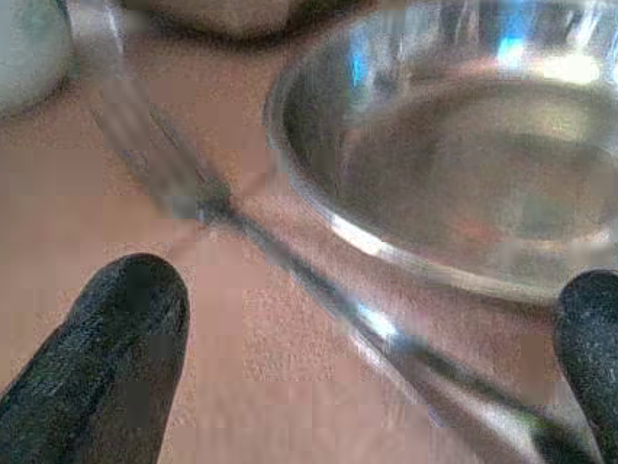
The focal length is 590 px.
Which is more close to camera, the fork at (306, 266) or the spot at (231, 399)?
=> The spot at (231, 399)
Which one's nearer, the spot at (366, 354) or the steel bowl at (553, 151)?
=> The spot at (366, 354)
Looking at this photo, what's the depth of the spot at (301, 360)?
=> About 14.8 centimeters
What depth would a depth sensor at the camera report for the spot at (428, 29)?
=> About 22.1 centimeters
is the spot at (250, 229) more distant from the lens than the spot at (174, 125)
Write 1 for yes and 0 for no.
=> 0
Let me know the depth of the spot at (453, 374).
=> About 13.2 centimeters
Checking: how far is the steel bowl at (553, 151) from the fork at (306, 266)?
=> About 10.0 centimeters
